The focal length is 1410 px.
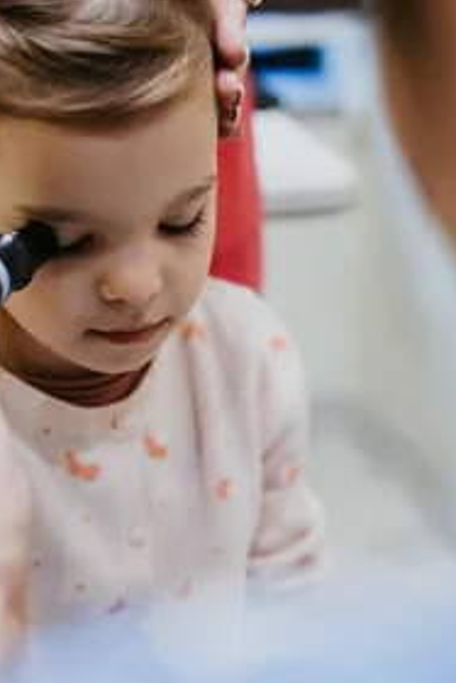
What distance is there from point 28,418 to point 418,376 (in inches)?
56.9

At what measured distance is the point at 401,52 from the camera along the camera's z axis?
384 mm

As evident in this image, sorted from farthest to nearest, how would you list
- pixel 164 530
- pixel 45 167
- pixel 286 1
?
pixel 286 1 > pixel 164 530 > pixel 45 167

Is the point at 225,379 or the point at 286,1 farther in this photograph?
the point at 286,1

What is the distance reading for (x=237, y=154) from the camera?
1071 millimetres

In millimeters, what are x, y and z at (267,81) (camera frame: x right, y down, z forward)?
(61, -406, 2225)

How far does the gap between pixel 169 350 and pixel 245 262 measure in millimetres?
126

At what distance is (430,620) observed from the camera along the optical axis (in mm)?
431

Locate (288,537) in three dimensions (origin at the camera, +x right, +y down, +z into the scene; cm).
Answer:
(5, 15, 109)

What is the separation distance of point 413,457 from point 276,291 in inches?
14.9

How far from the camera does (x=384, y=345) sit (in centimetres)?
242

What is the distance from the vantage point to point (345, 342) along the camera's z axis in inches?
96.9

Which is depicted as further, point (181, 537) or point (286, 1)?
point (286, 1)

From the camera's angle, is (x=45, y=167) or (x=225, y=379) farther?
(x=225, y=379)

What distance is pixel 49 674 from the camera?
476 mm

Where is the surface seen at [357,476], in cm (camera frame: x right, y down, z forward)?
(22, 23, 245)

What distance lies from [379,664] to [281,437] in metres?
0.65

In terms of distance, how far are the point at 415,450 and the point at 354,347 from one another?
0.69 feet

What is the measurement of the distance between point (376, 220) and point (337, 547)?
0.53 meters

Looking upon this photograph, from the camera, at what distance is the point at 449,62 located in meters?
0.36

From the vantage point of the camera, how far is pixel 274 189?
1.80 meters

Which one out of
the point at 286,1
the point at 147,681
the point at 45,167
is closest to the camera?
the point at 147,681

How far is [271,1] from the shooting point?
212cm
